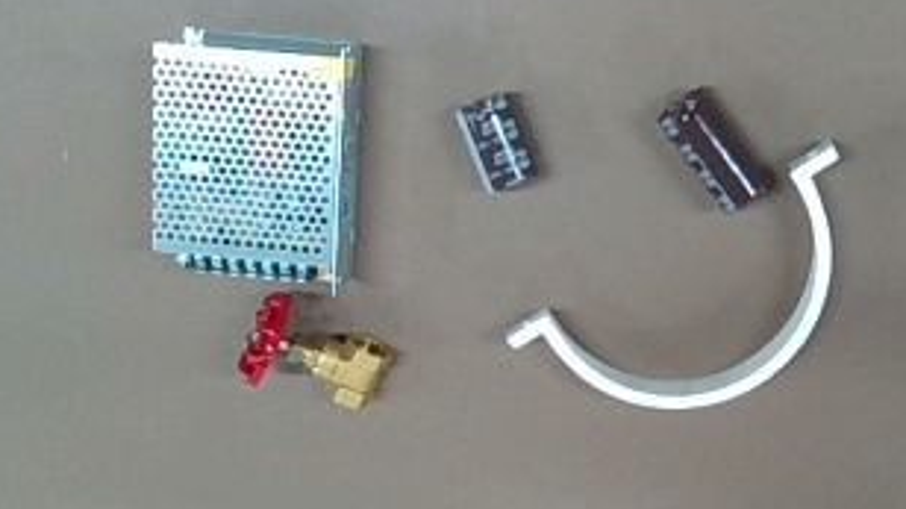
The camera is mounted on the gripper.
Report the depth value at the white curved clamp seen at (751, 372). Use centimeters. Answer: Close to 60.5 cm.
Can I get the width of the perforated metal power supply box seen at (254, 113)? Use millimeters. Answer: Around 105 mm, I'd say.
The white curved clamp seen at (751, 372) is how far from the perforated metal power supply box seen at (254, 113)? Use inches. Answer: 11.4 in or so.
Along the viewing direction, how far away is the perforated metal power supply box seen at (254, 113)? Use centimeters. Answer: The perforated metal power supply box seen at (254, 113) sits about 57.9 cm away.
